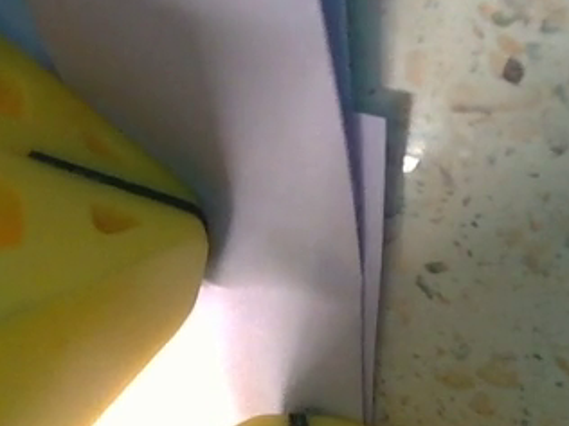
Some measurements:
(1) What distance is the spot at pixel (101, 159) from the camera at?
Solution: I'd say 79 mm.
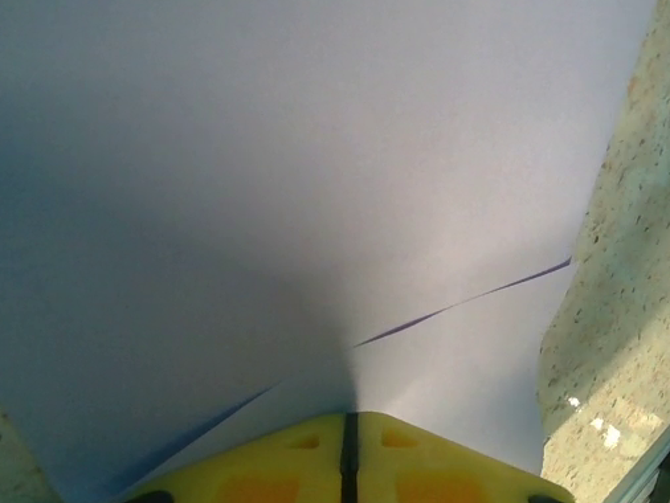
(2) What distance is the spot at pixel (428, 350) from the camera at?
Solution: I'd say 100 mm.
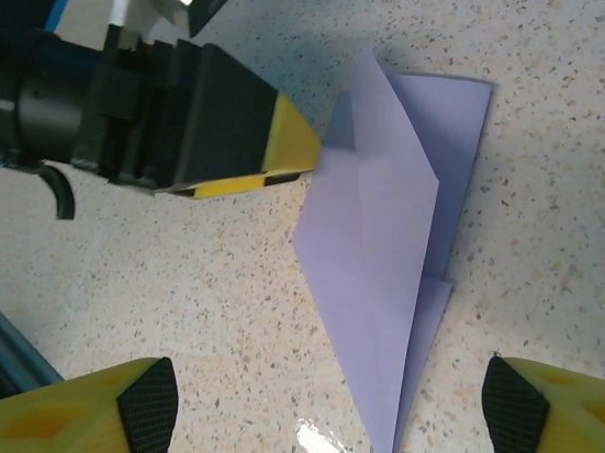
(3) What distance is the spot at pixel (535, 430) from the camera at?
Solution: I'd say 71 mm.
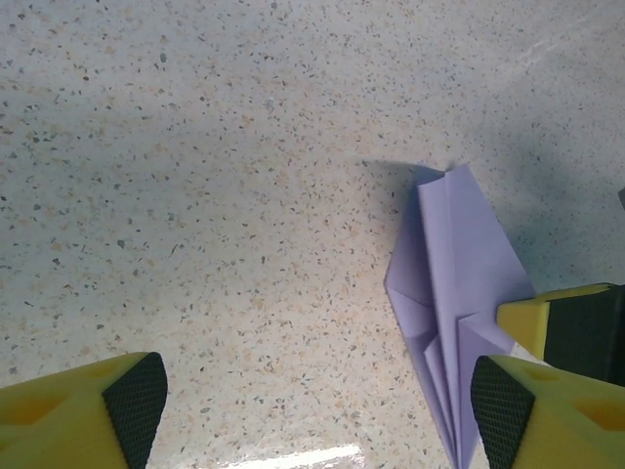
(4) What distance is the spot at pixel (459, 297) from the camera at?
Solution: I'd say 265 mm.
